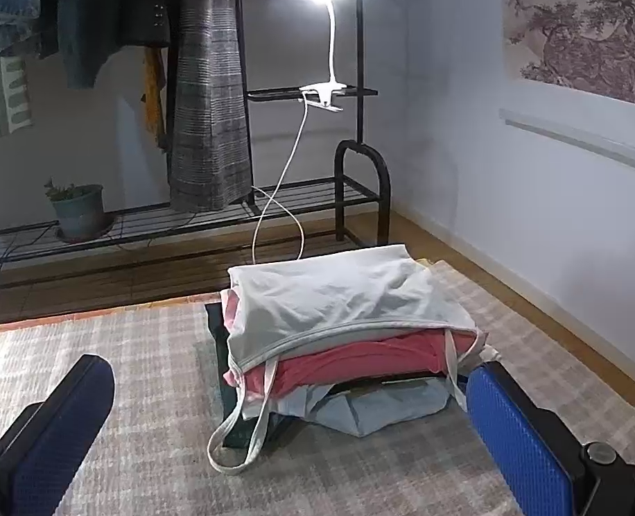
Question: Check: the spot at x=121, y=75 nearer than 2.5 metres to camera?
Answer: yep

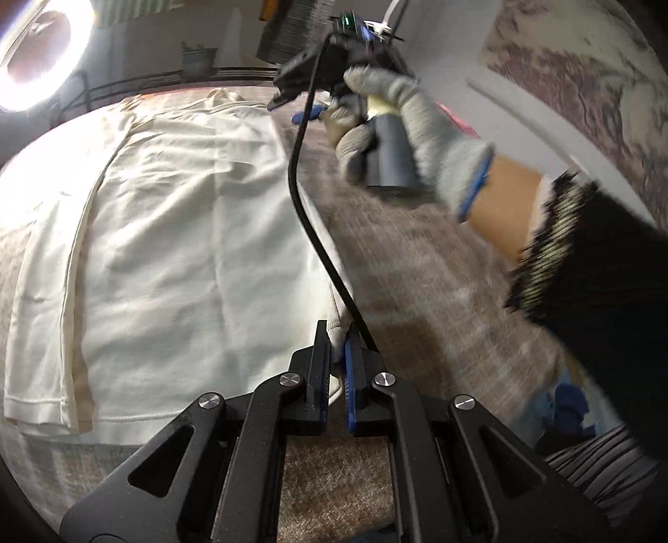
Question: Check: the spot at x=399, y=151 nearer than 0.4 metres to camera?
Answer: yep

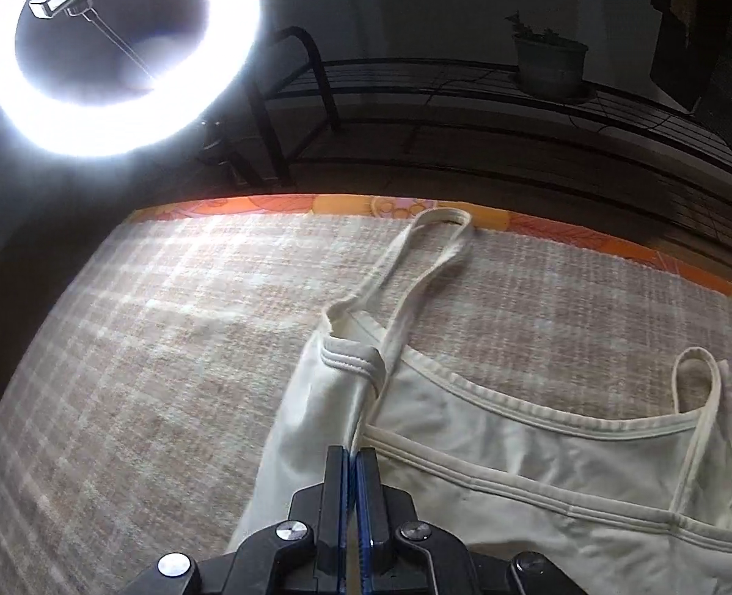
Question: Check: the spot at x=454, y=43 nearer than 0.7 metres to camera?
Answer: nope

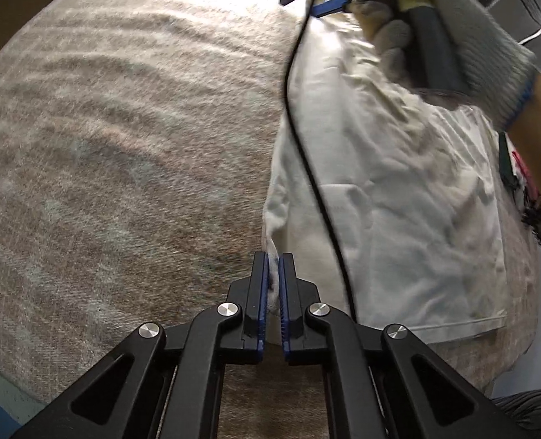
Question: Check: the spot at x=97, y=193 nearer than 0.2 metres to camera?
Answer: yep

